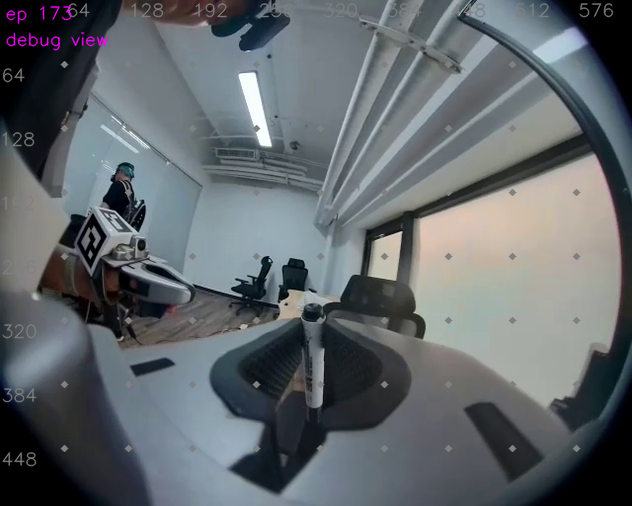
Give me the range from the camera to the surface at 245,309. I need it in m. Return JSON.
{"result_m": 2.54}
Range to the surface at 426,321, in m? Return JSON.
{"result_m": 0.89}
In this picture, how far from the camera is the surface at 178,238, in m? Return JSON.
{"result_m": 2.43}
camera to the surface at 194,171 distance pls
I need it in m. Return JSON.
{"result_m": 2.34}
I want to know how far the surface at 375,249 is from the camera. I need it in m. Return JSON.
{"result_m": 1.92}
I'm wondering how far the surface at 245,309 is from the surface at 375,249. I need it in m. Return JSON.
{"result_m": 2.51}
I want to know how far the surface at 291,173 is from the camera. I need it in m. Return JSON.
{"result_m": 2.73}
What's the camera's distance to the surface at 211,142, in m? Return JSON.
{"result_m": 2.39}
